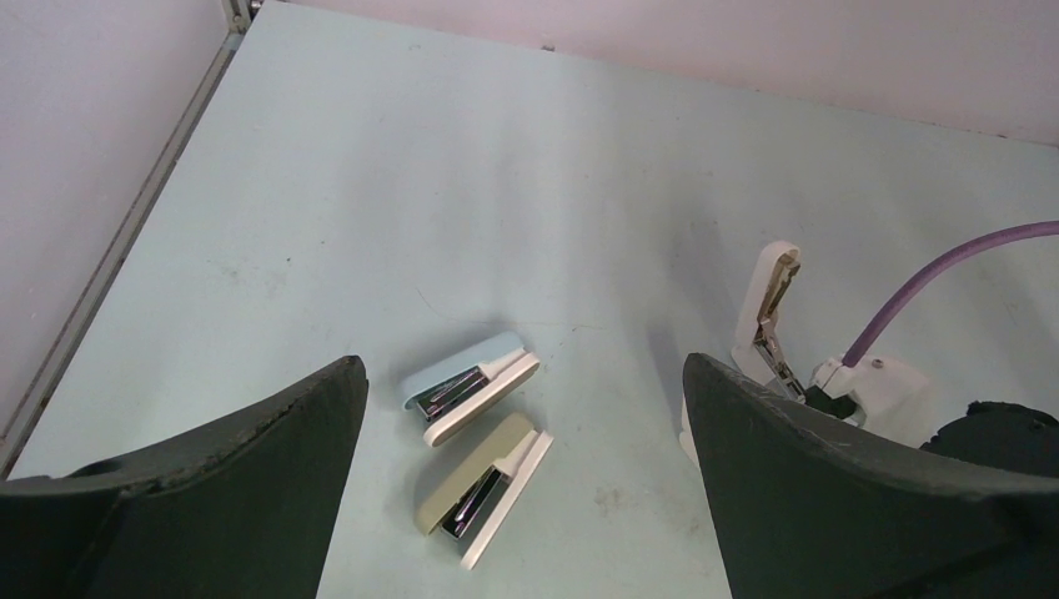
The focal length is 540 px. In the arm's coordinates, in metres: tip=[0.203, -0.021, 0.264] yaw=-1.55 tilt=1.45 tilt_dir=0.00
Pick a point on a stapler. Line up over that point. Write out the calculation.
Stapler: pixel (453, 389)
Where the gripper would land: (467, 519)
Error right in the image: about -0.016 m
Error up in the image: about 0.088 m
Image right, in the arm's axes = (cos(yaw), sin(yaw)) = (cos(-1.55), sin(-1.55)) = (0.021, -1.000)
Image up, in the arm's axes = (-sin(yaw), cos(yaw)) = (1.000, 0.021)
Move = error right * image right + error up * image up = -0.016 * (0.021, -1.000) + 0.088 * (1.000, 0.021) = (0.088, 0.018) m
Target = tip + move = (0.203, -0.021) + (0.088, 0.018) = (0.291, -0.003) m
Distance to move = sqrt(0.088^2 + 0.018^2) = 0.090 m
Lined up to begin with (within 0.02 m)? 0.090 >= 0.02, so no
